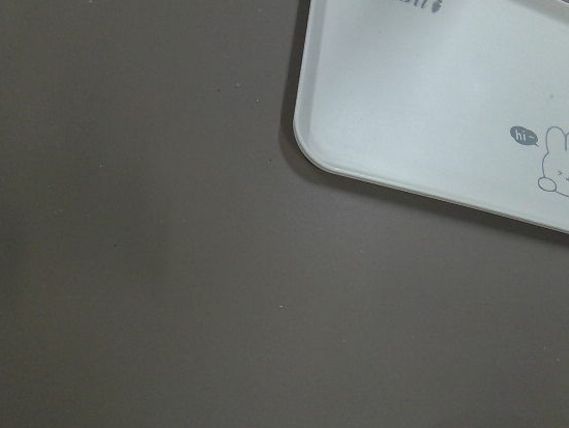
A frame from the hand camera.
Q1. Please tell me the depth of the point at [523, 263] as seen from the camera.
A1. 37.7 centimeters.

Q2. Please tell me the depth of the point at [0, 379] as seen from the camera.
A2. 25.4 centimeters.

Q3. Please tell me the depth of the point at [100, 172] as seen from the camera.
A3. 29.7 centimeters.

Q4. Please tell me the depth of the point at [91, 129] as seen from the camera.
A4. 30.2 centimeters.

